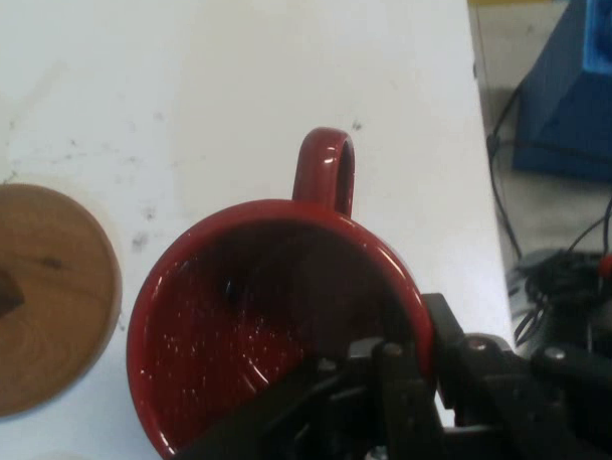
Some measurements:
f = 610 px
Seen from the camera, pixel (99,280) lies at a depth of 38.1 cm.
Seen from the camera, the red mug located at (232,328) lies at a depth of 22.6 cm.
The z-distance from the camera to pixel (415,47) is 44.3 cm.
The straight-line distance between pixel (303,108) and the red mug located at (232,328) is 23.9 cm.
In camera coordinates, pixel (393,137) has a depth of 42.1 cm.
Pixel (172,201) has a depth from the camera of 41.2 cm.
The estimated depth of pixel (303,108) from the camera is 43.0 cm.
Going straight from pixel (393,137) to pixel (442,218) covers 6.7 cm.
